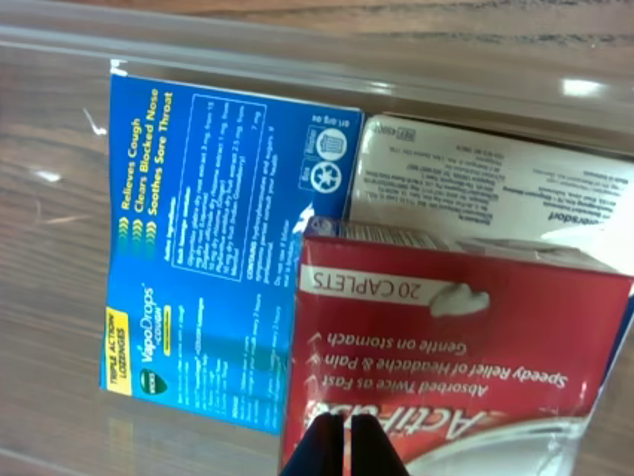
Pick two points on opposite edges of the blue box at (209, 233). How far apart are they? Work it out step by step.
True size ≈ 10.9 cm
Endpoints: (176, 406), (238, 91)
Apparent size = √((238 - 176)² + (406 - 91)²) = 321 px
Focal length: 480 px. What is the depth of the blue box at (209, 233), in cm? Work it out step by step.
Distance from the camera = focal length × true size / apparent size = 480 × 10.9 / 321 = 16.3 cm
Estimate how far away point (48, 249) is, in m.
0.212
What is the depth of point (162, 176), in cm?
15.1
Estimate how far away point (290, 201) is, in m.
0.144
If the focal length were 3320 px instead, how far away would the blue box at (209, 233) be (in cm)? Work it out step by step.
Distance from the camera = focal length × true size / apparent size = 3320 × 10.9 / 321 = 112.7 cm
